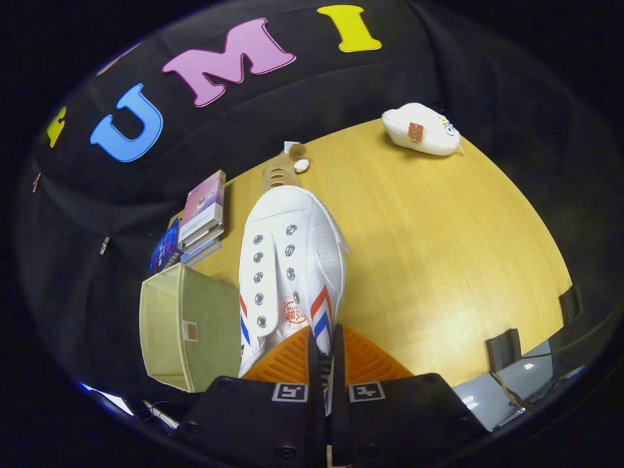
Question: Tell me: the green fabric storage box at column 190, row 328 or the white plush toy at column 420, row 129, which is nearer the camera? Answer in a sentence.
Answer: That's the green fabric storage box.

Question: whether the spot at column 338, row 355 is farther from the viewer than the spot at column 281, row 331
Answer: No.

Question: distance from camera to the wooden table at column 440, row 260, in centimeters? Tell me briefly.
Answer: Depth: 30.7 cm.

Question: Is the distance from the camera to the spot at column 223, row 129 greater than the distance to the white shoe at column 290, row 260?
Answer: Yes.

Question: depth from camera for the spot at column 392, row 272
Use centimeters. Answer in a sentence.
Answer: The spot at column 392, row 272 sits about 33.5 cm away.

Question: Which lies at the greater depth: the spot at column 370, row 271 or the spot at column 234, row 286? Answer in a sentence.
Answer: I think the spot at column 234, row 286.

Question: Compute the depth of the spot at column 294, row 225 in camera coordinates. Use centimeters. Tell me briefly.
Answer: 15.4 cm or so.

